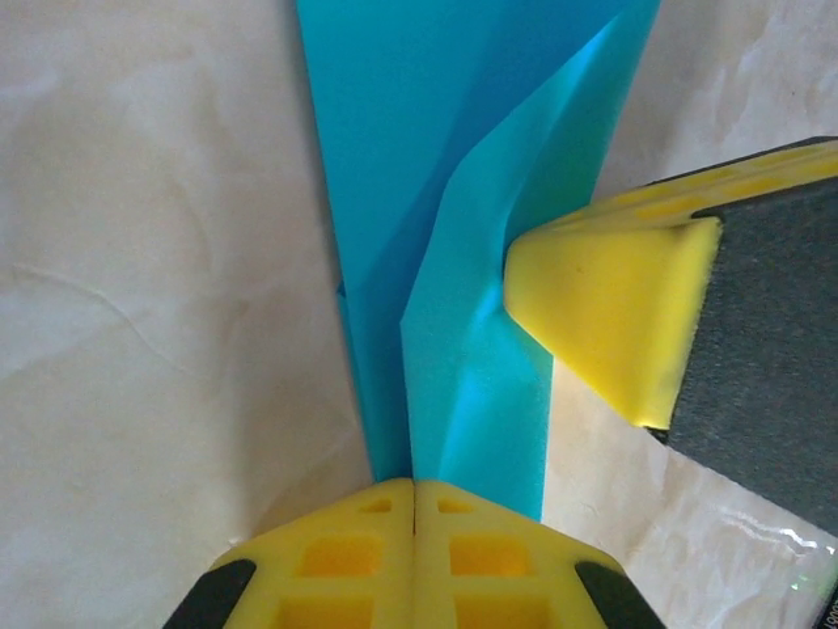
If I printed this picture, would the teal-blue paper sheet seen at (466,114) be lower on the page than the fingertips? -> No.
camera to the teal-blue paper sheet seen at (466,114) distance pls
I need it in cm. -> Relative to the camera, the teal-blue paper sheet sits at a depth of 9.2 cm.
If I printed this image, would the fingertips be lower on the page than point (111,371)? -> Yes.
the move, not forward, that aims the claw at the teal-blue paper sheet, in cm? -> The end effector points straight at the teal-blue paper sheet after shifting 0.9 cm to the right and 6.4 cm up.
